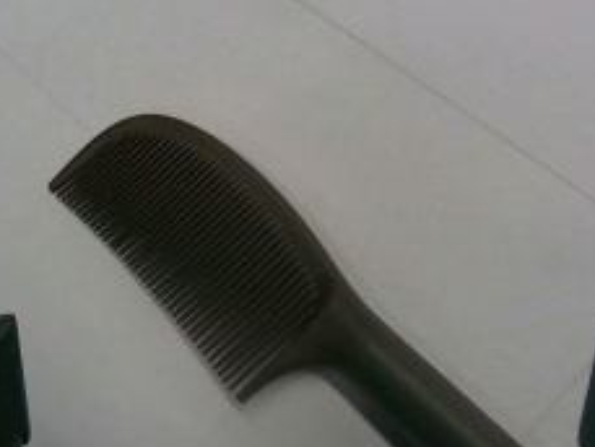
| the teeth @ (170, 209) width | 2 in |
